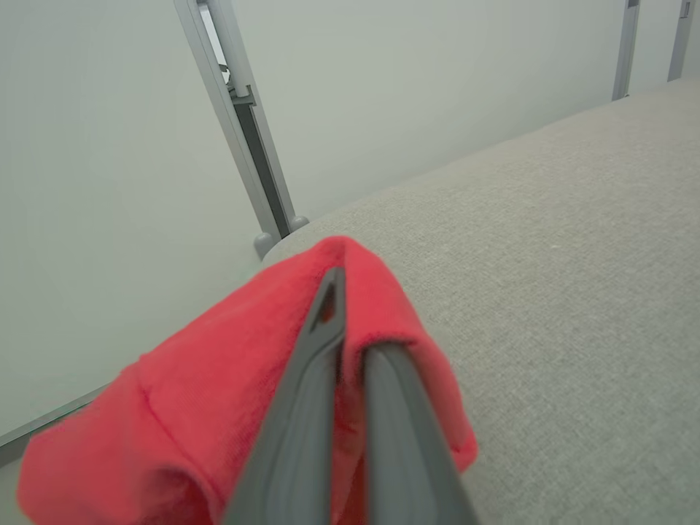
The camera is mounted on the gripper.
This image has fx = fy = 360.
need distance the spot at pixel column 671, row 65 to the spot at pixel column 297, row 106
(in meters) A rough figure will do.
1.08 m.
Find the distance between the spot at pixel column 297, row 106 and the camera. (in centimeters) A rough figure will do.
65 cm.
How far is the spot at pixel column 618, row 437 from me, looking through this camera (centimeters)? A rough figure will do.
16 cm.
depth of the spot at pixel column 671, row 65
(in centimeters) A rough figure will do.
94 cm.
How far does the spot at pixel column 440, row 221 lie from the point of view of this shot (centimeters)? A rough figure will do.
34 cm.
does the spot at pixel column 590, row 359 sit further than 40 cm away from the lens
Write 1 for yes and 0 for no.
0
